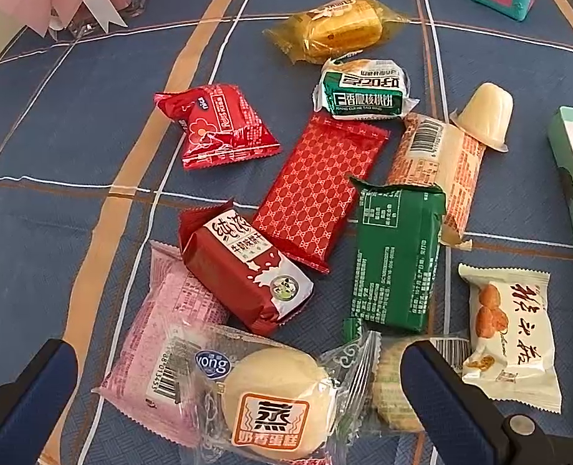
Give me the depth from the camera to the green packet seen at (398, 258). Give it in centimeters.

About 18.9 centimetres

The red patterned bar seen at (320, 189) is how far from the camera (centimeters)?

About 24.4 centimetres

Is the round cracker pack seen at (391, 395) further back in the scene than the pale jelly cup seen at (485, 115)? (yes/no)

No

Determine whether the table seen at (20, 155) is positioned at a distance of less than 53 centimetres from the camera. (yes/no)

Yes

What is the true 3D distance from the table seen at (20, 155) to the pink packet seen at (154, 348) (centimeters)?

About 28.5 centimetres

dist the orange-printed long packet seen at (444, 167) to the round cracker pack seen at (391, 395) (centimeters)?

About 13.2 centimetres

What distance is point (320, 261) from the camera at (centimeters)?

About 22.3 centimetres

